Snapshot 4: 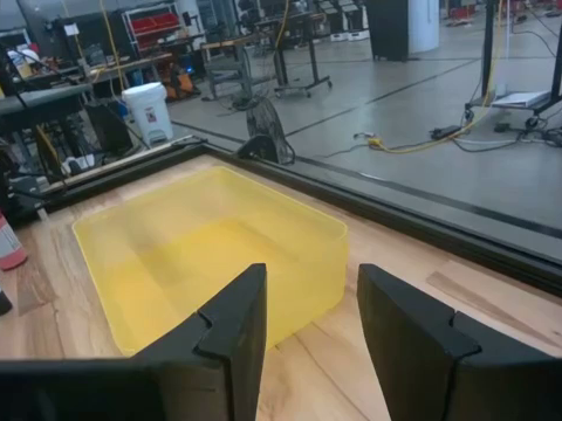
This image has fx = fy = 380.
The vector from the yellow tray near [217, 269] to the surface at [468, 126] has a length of two hundred eighty-one centimetres.
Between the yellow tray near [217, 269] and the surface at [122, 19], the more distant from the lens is the surface at [122, 19].
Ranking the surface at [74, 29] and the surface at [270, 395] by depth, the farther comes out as the surface at [74, 29].
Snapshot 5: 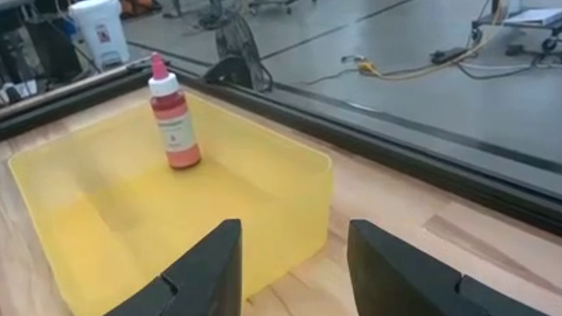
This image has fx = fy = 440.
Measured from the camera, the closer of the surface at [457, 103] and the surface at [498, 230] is the surface at [498, 230].
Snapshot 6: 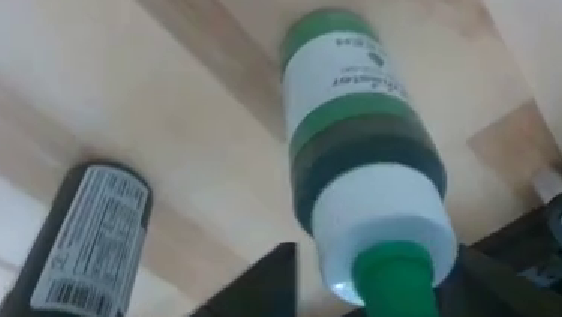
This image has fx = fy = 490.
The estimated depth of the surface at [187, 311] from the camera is twenty-four centimetres.
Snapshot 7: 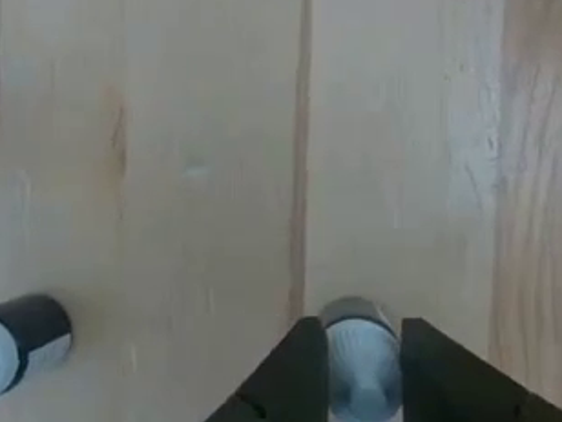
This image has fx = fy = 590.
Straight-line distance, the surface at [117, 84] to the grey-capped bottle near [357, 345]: eight centimetres.
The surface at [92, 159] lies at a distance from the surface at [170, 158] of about two centimetres.
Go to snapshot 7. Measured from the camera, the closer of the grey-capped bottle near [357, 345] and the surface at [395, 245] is the grey-capped bottle near [357, 345].
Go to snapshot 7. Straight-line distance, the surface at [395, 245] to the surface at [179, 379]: six centimetres.
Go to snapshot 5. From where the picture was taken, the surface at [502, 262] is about twenty-nine centimetres away.
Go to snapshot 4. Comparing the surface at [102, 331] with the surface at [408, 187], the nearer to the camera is the surface at [102, 331].
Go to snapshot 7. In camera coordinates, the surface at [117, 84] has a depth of fourteen centimetres.
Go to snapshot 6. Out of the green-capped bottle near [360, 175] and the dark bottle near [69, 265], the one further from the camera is the dark bottle.
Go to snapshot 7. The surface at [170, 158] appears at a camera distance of fourteen centimetres.
